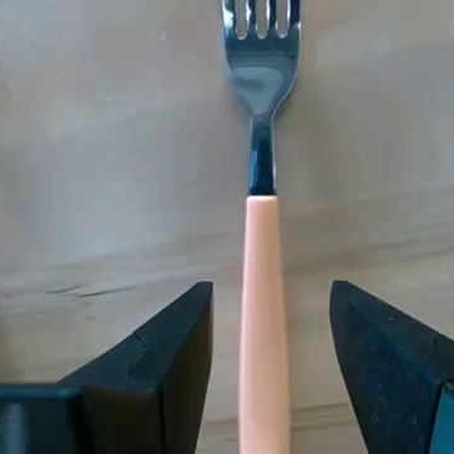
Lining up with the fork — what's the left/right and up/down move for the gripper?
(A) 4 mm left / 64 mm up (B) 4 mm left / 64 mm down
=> (A)
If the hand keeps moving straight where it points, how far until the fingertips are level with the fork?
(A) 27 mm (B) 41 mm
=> (B)
